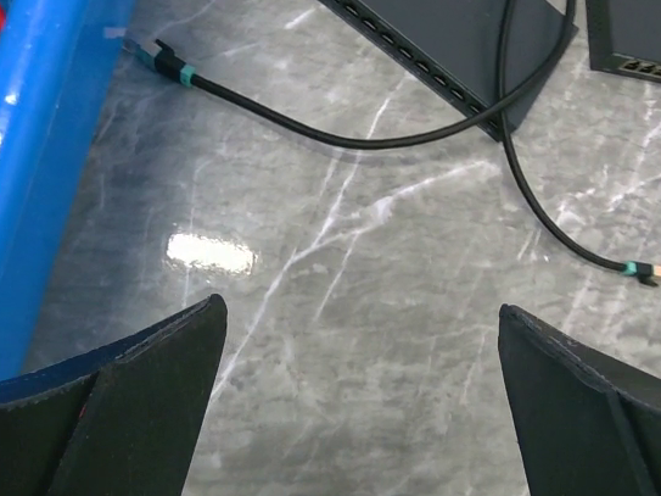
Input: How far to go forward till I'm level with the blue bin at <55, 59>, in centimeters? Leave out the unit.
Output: 5.2
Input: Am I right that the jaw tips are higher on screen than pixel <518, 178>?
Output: no
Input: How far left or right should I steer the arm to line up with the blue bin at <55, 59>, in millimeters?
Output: 91 to the left
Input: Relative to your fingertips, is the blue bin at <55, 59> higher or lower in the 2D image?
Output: higher
